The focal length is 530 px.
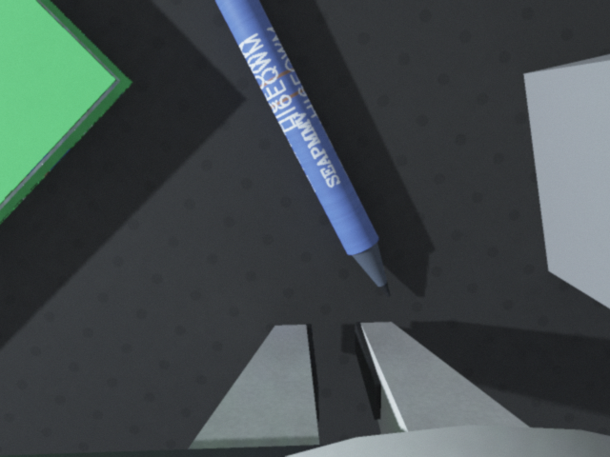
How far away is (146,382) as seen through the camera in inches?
5.47

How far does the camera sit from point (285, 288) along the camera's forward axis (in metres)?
0.135

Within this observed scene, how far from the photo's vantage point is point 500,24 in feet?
0.402

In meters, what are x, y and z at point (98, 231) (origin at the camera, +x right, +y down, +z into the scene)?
(-0.051, 0.001, 0.130)

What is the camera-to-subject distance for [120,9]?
11.9cm

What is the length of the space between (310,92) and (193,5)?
0.107ft

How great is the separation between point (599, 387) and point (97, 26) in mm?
155

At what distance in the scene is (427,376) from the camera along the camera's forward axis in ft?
0.320

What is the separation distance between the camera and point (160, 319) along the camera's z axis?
5.33 inches

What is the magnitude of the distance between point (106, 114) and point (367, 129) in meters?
0.062

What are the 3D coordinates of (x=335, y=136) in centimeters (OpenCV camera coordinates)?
(0.7, -2.2, 12.7)

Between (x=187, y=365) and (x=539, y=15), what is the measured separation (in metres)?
0.120

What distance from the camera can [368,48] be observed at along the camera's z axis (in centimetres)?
12.3

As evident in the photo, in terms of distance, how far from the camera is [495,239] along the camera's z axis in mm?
134
